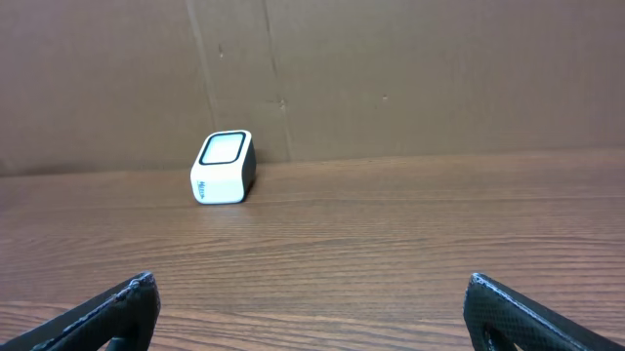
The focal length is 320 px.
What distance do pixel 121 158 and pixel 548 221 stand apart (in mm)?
828

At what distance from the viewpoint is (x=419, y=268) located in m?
0.344

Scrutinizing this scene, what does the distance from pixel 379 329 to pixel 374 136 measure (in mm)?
390

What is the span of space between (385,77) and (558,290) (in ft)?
1.295

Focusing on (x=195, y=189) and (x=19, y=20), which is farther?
(x=19, y=20)

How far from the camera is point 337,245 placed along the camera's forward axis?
397 millimetres

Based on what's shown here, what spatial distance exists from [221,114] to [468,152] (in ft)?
1.593

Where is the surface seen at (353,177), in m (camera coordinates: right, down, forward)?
(0.076, 0.007, 0.557)

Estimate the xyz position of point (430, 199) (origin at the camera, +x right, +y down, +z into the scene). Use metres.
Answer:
(0.177, 0.038, 0.465)

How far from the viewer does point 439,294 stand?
1.016ft

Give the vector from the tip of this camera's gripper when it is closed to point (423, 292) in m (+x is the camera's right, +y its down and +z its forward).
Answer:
(0.114, 0.083, 0.220)

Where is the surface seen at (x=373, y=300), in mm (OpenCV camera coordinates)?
(64, 126, 314)

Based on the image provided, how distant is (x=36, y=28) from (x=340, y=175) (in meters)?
0.688

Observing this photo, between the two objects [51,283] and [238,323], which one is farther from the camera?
[51,283]

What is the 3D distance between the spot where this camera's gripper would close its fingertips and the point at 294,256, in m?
0.301

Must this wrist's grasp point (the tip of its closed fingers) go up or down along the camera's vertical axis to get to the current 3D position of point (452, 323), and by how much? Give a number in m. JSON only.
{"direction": "down", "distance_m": 0.098}

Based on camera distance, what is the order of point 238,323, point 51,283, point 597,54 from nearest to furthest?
point 238,323, point 51,283, point 597,54

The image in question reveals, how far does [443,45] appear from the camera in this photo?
0.517 metres

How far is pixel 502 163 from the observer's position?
0.536 m

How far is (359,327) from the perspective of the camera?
28.8cm

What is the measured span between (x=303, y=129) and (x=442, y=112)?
25.9 centimetres

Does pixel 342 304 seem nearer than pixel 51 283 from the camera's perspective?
Yes

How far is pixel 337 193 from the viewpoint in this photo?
0.514 metres

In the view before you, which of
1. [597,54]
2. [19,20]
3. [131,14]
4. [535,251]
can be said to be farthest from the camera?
[19,20]

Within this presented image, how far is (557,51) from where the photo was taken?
492 mm

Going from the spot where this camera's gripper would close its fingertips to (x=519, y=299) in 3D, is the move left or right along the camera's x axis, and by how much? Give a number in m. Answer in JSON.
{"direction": "right", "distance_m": 0.049}

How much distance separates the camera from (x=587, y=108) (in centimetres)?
51.8
